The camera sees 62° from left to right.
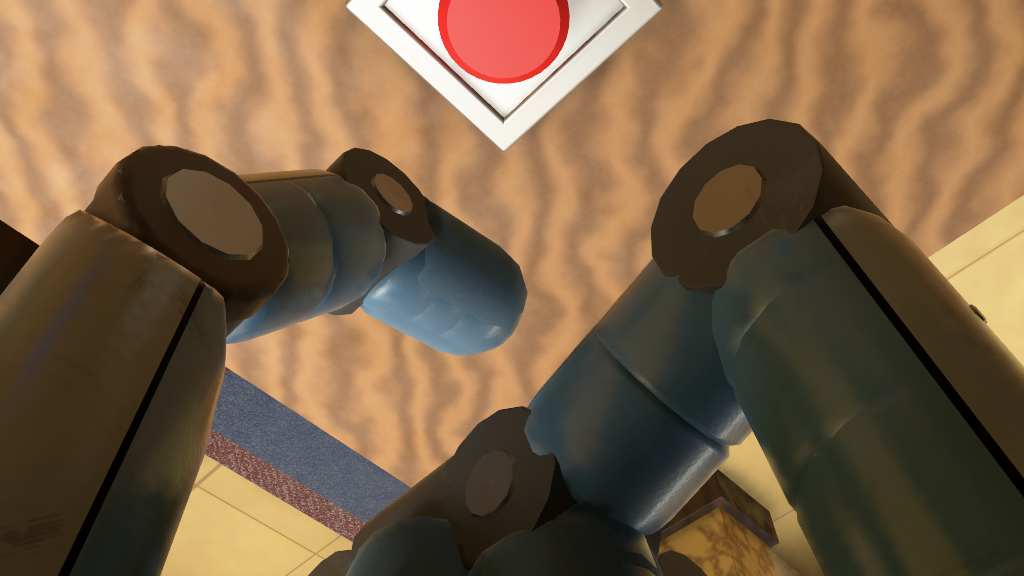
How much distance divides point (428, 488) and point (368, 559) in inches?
0.49

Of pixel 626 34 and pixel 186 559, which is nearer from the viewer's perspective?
pixel 626 34

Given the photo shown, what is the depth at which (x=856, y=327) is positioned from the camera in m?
0.072

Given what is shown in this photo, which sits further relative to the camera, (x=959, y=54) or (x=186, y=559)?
(x=186, y=559)

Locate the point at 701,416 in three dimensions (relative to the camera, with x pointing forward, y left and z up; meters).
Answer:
(0.089, -0.020, -0.014)

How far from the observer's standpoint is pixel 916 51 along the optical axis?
37.8 cm

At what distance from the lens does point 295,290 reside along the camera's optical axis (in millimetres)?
108

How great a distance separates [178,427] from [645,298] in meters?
0.049

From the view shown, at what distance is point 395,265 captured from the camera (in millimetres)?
133

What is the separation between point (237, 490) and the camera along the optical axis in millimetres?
1704

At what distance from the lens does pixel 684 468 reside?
9.1 cm

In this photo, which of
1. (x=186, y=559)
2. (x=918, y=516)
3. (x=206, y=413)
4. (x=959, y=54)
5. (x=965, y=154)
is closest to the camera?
(x=918, y=516)

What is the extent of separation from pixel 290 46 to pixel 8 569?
0.350 metres

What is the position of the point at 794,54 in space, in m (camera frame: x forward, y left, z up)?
(0.378, -0.126, 0.104)

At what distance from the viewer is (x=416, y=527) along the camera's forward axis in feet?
0.325

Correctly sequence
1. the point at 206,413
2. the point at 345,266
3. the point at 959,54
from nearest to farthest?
the point at 206,413, the point at 345,266, the point at 959,54

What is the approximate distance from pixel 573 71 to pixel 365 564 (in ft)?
0.979

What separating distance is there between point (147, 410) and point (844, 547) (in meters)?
0.058

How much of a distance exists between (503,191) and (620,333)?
0.329m

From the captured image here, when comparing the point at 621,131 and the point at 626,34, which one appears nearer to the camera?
the point at 626,34

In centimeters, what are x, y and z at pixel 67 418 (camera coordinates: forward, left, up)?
(6.6, 3.5, -1.0)

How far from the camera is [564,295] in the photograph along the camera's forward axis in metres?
0.453

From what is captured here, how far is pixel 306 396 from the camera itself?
49.4 cm
